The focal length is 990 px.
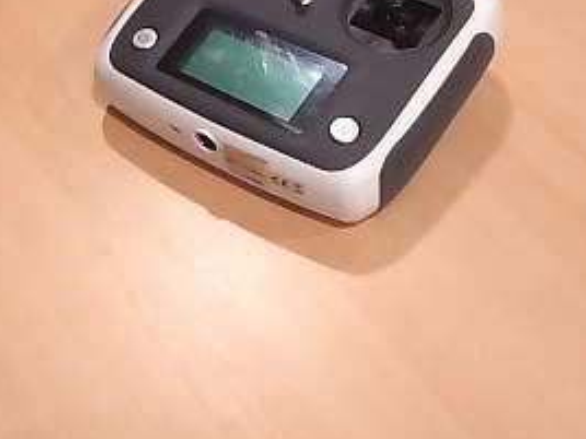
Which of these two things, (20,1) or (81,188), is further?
(20,1)

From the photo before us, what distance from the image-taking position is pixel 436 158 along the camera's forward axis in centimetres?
50.3

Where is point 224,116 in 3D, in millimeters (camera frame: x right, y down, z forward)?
(-32, -49, 470)

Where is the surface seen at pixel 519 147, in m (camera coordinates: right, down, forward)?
(0.110, -0.036, 0.506)

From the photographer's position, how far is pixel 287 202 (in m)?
0.49

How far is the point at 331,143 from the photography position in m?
0.46

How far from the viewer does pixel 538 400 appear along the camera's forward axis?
0.43 metres

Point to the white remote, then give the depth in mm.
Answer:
(302, 64), 477 mm

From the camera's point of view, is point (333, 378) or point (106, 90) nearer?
point (333, 378)

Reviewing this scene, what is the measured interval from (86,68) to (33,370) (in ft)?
0.62

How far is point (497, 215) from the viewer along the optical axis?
48.3cm

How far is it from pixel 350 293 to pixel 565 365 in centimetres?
9.3

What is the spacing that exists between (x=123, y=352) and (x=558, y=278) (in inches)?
7.73

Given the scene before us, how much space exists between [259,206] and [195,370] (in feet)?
0.31

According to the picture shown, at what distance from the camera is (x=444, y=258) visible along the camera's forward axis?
1.536ft

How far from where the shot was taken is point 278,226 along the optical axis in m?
0.48

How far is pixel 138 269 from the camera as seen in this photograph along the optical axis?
0.47m

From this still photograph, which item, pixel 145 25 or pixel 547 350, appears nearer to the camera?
pixel 547 350
